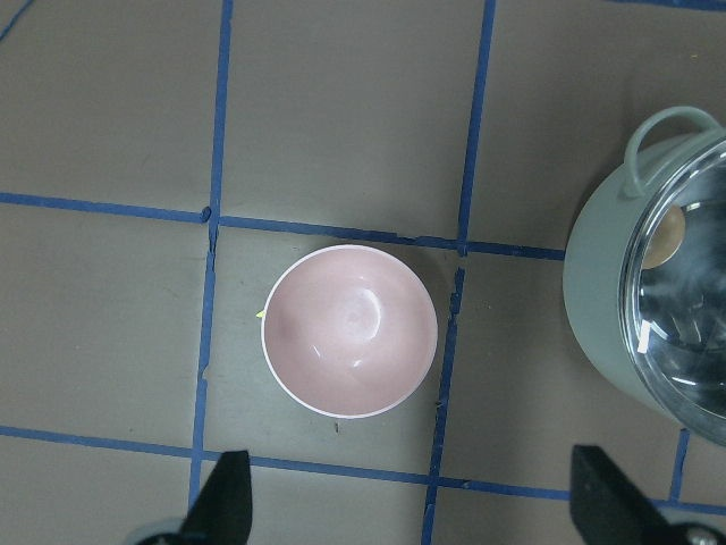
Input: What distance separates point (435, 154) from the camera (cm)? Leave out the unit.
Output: 49.1
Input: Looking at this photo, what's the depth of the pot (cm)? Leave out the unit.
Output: 41.6
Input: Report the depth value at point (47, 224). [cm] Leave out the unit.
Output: 50.8
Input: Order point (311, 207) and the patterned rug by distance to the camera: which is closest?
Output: Not found.
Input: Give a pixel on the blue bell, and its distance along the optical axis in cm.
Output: Not in view.
